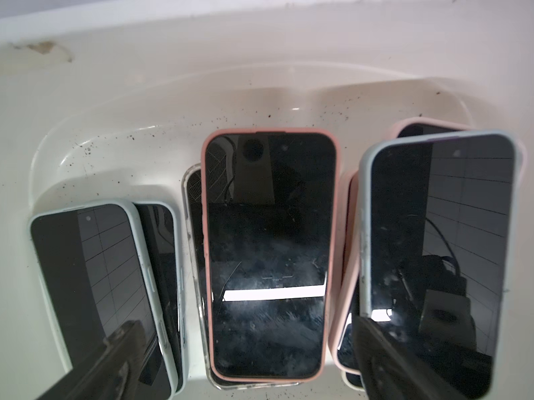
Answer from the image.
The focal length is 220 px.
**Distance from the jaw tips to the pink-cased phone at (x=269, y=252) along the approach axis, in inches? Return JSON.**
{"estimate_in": 1.6}

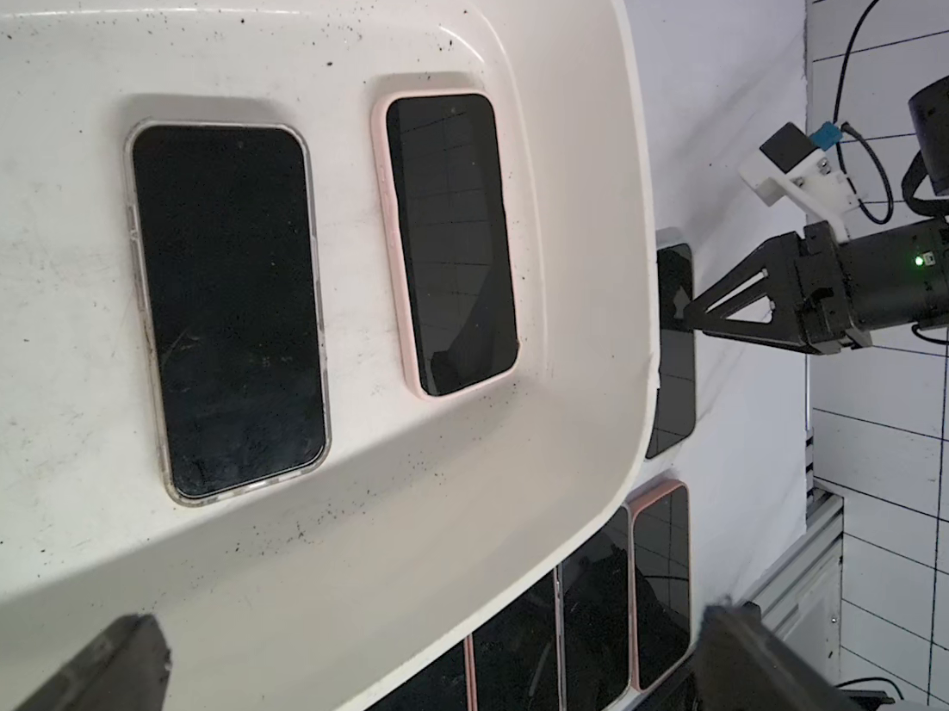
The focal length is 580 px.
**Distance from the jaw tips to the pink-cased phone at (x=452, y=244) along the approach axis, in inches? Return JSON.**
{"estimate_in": 9.0}

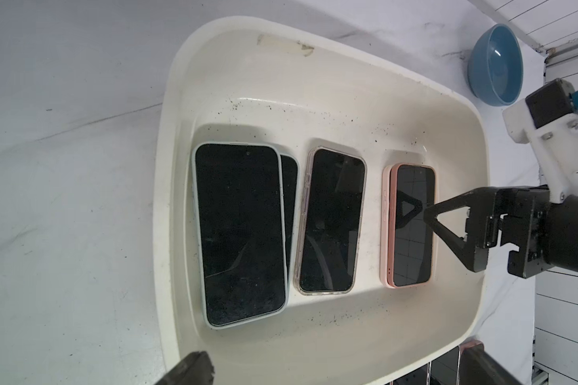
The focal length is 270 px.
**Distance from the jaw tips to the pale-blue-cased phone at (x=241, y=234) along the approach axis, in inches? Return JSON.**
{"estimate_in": 5.5}

